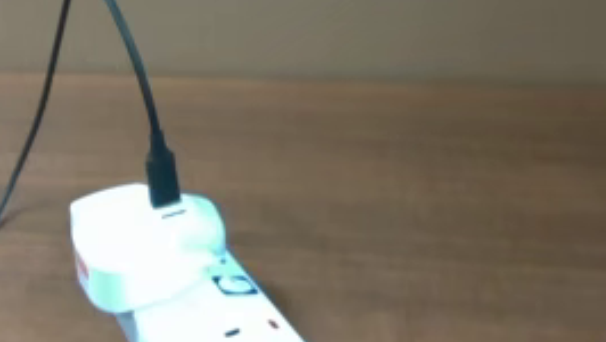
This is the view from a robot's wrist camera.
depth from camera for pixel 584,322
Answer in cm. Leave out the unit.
38.9
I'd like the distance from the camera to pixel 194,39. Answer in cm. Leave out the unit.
62.2
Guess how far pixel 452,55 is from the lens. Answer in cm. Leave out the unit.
63.8
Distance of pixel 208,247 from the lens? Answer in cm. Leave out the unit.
34.9
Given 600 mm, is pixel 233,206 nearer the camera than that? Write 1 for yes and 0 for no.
1
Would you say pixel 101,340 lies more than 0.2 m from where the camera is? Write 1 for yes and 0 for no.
1
